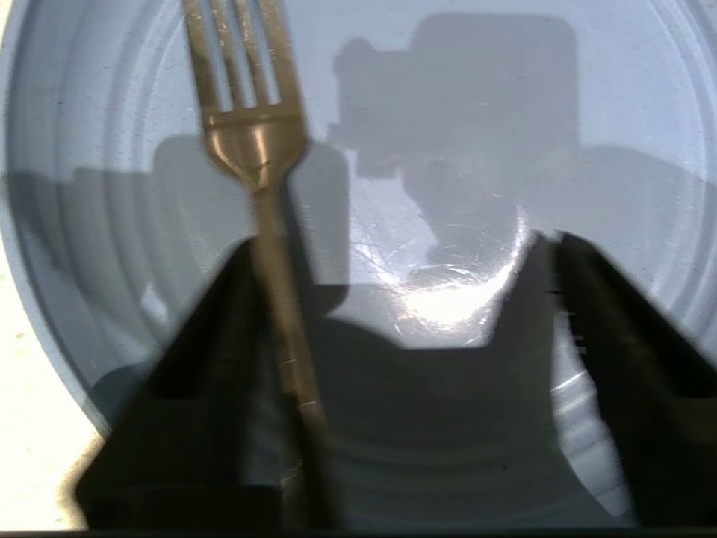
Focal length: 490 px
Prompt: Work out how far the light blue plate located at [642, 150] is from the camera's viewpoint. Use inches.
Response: 5.2 in.

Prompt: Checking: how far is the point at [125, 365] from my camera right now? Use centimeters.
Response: 11.6 cm.

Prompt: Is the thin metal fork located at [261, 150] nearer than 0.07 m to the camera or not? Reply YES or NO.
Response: NO.

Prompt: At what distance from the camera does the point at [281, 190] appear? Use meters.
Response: 0.133 m.

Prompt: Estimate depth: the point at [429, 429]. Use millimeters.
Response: 130 mm.

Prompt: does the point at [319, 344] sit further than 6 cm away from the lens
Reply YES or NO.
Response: YES.

